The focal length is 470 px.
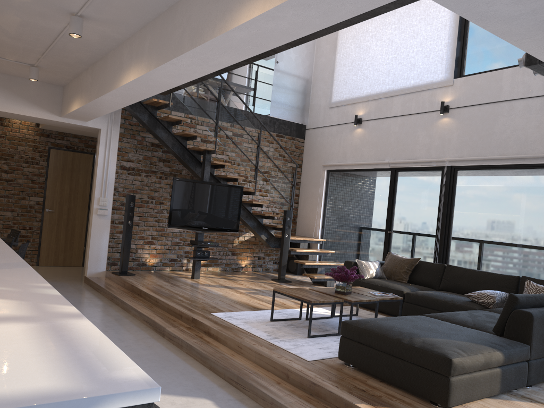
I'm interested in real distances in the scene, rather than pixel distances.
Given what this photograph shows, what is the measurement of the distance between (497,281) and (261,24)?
4.31 meters

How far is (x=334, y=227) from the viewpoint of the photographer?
8622 millimetres

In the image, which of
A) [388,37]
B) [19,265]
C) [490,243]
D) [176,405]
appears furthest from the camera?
[388,37]

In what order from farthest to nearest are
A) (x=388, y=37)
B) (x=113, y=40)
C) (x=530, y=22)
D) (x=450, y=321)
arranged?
(x=388, y=37), (x=113, y=40), (x=450, y=321), (x=530, y=22)

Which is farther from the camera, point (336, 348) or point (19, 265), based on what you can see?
point (336, 348)

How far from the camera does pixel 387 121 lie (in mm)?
7716

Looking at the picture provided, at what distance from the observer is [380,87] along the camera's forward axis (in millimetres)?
7878

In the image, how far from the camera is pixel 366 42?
324 inches

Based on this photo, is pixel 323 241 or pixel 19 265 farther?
pixel 323 241

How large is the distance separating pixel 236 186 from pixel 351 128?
243 cm

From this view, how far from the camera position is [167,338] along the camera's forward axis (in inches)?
182

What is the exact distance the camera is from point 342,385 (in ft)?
10.7

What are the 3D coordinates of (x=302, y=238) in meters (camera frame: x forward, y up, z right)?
(8.37, -0.48, 0.54)

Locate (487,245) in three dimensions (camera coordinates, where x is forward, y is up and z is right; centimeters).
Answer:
(625, -45, 286)

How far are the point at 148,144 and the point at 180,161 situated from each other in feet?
2.05

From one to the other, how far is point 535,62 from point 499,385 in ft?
7.96

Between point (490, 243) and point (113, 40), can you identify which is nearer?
point (113, 40)

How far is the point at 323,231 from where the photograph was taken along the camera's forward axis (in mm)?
8845

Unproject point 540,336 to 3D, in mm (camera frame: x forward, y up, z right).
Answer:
(3601, -958, 2053)

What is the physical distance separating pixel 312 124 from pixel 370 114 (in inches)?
60.0

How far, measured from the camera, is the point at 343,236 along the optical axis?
842 cm

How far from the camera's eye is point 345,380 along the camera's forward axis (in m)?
3.36

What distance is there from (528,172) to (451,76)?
1.82 m
